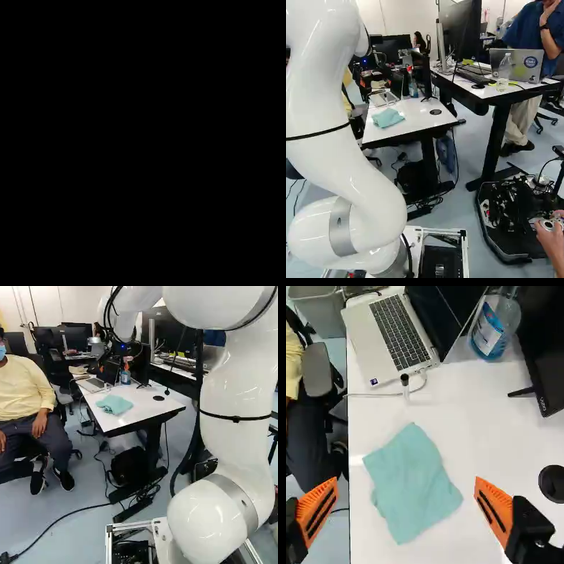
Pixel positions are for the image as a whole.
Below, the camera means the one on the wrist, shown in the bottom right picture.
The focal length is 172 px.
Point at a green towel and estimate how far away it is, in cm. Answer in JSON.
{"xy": [415, 483], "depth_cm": 41.0}
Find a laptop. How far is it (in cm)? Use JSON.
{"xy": [383, 343], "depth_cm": 51.7}
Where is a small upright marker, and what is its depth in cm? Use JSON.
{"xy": [405, 386], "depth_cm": 39.2}
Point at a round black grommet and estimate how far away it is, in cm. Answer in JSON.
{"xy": [557, 483], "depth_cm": 40.2}
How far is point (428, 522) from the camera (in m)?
0.394
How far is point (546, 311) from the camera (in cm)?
35.7
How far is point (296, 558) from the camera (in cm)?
11.5
